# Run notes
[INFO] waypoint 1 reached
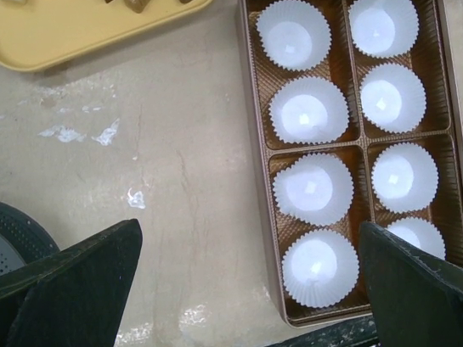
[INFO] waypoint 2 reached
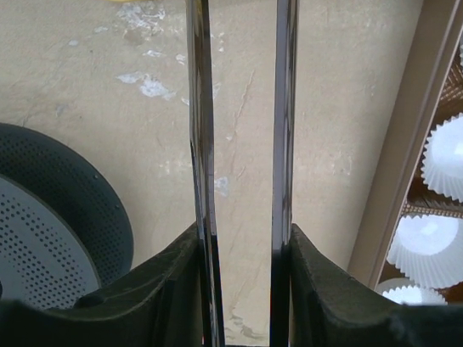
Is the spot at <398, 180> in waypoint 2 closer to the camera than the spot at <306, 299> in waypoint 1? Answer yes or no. yes
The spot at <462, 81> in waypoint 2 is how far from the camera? around 22.1 centimeters
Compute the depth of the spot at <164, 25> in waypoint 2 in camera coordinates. around 25.3 centimeters
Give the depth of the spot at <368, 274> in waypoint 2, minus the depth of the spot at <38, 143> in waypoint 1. -10.2 centimeters
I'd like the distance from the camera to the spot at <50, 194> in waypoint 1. around 36.7 centimeters
